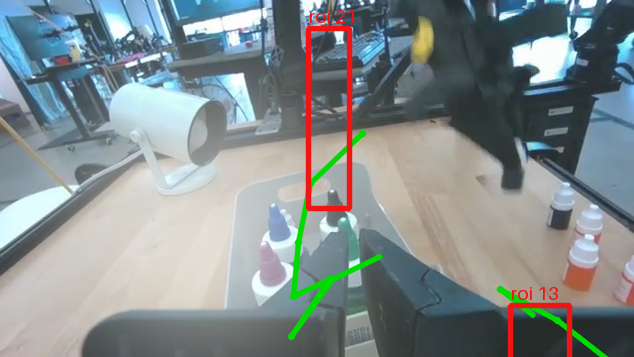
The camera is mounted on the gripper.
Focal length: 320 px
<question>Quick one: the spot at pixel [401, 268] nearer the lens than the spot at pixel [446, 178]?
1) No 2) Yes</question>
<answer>2</answer>
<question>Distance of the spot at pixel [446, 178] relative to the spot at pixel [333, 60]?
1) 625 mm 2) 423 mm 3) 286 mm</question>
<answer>1</answer>
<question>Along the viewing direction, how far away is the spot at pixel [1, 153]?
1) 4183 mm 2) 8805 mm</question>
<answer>1</answer>
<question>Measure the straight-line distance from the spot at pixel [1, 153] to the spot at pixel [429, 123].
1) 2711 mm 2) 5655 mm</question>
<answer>2</answer>
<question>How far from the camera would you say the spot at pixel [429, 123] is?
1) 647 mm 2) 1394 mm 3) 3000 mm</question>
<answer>1</answer>
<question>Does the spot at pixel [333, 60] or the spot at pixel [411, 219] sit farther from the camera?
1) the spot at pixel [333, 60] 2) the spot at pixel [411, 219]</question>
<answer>1</answer>
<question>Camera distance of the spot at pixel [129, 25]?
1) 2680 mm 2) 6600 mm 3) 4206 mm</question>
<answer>3</answer>
